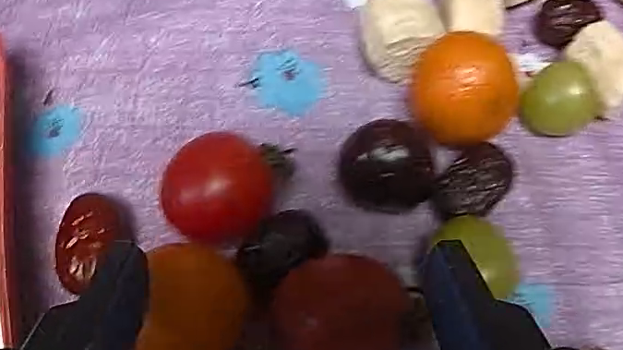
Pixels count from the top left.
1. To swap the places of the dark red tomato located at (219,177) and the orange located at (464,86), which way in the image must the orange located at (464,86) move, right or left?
left
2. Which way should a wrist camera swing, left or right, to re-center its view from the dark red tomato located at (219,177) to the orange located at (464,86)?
right
